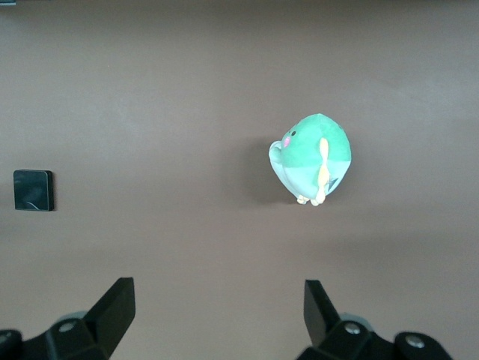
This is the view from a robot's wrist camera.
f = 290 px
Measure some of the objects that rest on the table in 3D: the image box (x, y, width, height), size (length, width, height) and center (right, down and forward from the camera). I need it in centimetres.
green plush toy: [269, 114, 83, 92], [11.8, 11.1, 18.2], [11.3, -3.6, 49.3] cm

